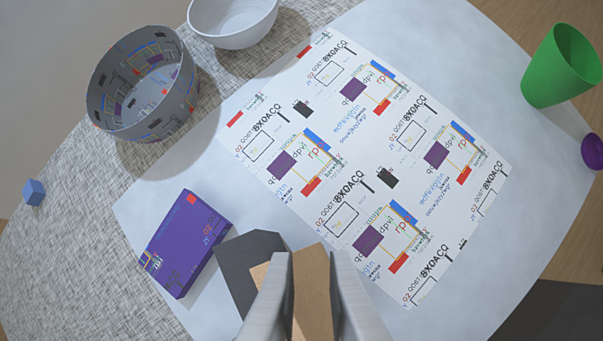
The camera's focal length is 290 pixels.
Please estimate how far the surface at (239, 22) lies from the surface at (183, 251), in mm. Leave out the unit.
309
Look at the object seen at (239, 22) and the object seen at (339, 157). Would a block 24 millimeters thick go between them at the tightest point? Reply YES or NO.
YES
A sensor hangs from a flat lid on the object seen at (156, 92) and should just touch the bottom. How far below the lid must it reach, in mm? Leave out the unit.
68
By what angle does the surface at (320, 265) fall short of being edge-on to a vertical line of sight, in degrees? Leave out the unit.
12
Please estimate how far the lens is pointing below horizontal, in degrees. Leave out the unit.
75
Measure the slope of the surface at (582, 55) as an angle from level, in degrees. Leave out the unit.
85
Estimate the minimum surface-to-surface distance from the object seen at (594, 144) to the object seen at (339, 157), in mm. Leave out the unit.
141
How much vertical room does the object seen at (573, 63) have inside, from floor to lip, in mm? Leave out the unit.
101
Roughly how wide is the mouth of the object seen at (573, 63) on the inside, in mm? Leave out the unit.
83
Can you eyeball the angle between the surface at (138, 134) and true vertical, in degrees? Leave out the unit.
4
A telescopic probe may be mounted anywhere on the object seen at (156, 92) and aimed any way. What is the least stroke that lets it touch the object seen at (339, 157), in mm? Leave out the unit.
46
